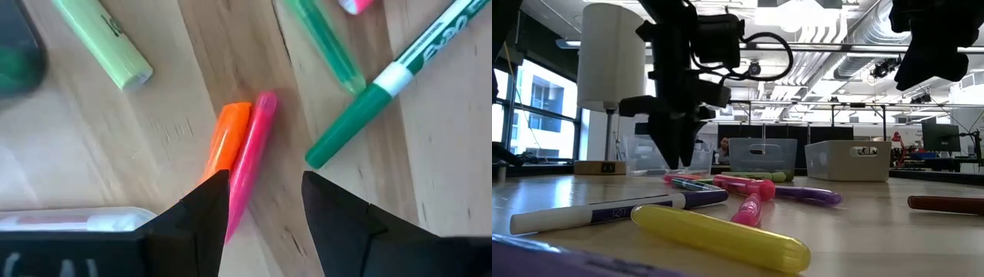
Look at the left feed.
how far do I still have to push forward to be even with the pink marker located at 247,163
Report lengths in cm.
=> About 1.5 centimeters.
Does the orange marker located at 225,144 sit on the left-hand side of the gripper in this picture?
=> Yep.
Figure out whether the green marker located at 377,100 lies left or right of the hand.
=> Right.
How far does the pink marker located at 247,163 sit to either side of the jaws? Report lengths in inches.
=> Left by 0.4 inches.
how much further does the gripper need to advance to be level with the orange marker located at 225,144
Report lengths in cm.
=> About 1.6 centimeters.
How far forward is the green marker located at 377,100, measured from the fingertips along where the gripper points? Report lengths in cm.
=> About 1.1 centimeters.
